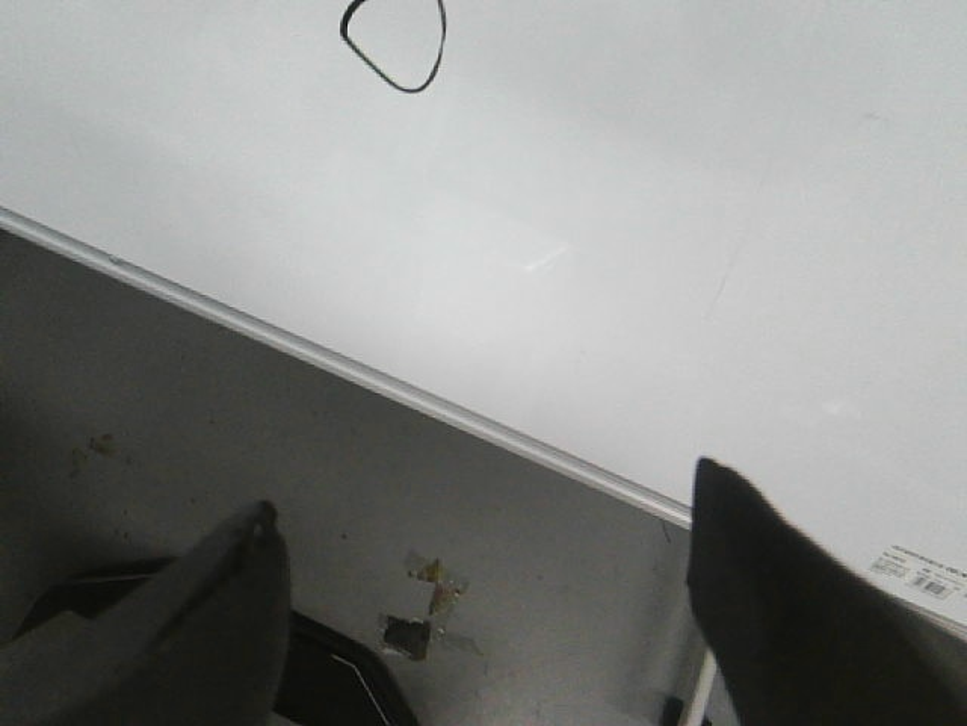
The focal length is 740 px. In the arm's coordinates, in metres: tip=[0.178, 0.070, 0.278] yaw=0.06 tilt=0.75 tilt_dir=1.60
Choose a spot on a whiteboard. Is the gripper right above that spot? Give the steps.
Whiteboard: at (679, 226)
Spot straight below the gripper: (475, 645)
Offset right in the image ≈ 0.097 m
Offset up in the image ≈ 0.174 m
Image right, in the arm's axes = (cos(yaw), sin(yaw)) = (cos(0.06), sin(0.06)) = (0.998, 0.060)
Image up, in the arm's axes = (-sin(yaw), cos(yaw)) = (-0.060, 0.998)
Move = offset right · image right + offset up · image up = 0.097 · (0.998, 0.060) + 0.174 · (-0.060, 0.998) = (0.086, 0.179) m
Goal = tip + move = (0.178, 0.070) + (0.086, 0.179) = (0.264, 0.249) m
Distance to move = √(0.086² + 0.179²) = 0.199 m
Lined up (within 0.02 m)? 0.199 ≥ 0.02, so no
